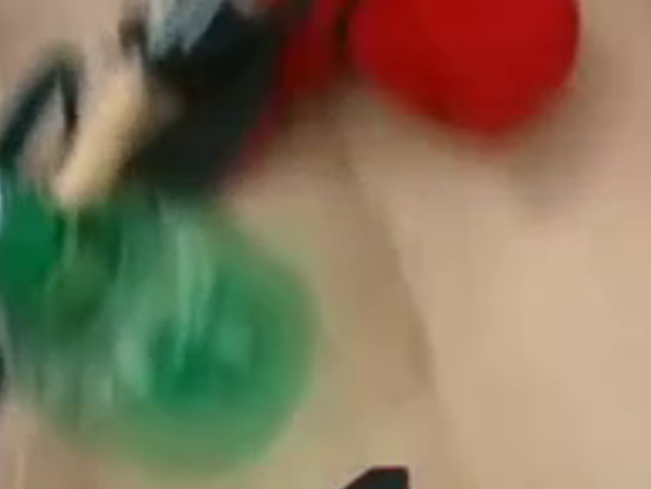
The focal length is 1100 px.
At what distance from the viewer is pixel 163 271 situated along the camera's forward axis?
32.7 centimetres

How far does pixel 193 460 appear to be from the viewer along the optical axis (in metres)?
0.371

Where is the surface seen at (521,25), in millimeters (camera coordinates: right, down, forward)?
(61, -67, 337)

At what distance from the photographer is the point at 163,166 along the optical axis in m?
0.417

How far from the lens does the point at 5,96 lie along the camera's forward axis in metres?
0.503

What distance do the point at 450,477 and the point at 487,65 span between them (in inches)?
4.96

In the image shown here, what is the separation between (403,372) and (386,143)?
0.287 ft

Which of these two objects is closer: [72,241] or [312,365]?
[72,241]

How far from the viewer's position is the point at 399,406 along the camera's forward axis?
34.6 centimetres

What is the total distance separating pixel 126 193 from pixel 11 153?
0.049m

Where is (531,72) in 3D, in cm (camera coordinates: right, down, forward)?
(6.4, -5.3, 33.5)

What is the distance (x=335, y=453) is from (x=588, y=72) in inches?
5.97

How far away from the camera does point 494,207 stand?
1.180 feet

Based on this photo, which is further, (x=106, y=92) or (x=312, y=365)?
(x=106, y=92)

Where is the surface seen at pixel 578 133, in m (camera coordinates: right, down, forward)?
(0.084, -0.036, 0.356)

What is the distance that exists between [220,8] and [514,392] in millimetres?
178

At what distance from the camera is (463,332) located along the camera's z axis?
13.62 inches

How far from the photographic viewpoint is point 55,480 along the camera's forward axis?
400mm

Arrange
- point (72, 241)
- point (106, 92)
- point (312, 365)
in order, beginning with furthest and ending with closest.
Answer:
point (106, 92)
point (312, 365)
point (72, 241)

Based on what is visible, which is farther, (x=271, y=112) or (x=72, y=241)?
(x=271, y=112)

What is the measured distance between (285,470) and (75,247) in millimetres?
100

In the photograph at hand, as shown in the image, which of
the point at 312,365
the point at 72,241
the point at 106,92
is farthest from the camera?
the point at 106,92

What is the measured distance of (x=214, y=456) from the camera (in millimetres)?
368
